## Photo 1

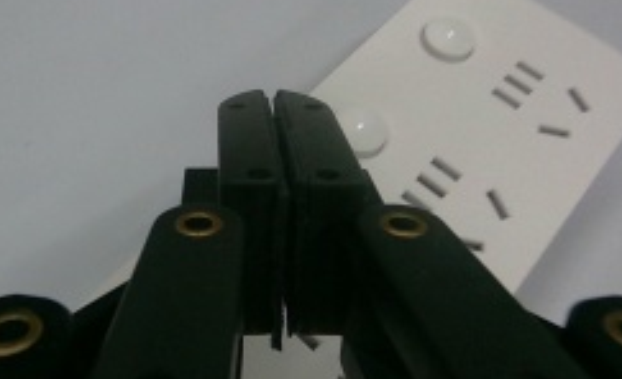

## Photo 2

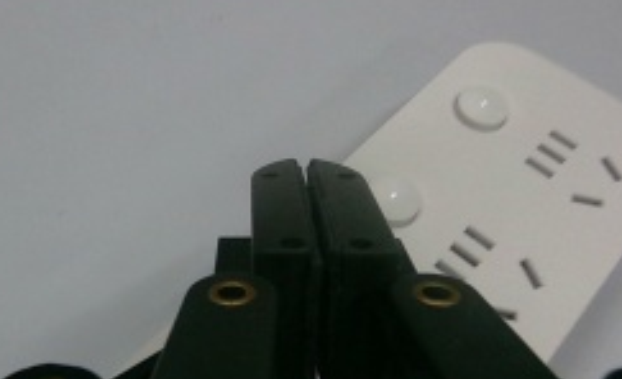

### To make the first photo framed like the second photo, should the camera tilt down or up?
up

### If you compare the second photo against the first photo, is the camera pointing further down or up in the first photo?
down

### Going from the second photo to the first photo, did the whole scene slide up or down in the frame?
up

